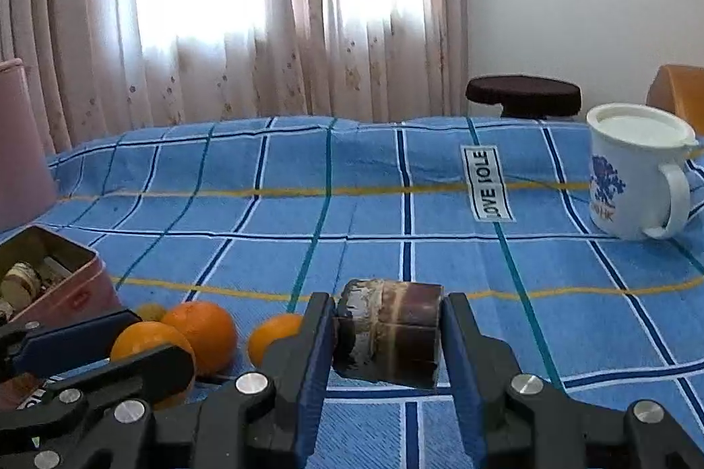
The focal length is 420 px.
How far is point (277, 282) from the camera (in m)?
0.287
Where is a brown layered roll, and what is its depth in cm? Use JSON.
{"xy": [385, 322], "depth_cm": 11.2}
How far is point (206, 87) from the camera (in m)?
1.247
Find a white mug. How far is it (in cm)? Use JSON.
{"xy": [640, 191], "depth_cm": 28.4}
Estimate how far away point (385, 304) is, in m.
0.115
